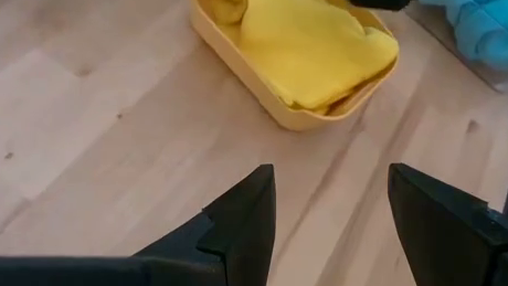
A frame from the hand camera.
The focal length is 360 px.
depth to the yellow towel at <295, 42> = 0.344 meters
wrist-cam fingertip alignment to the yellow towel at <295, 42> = left by 0.013 meters; up by 0.010 meters
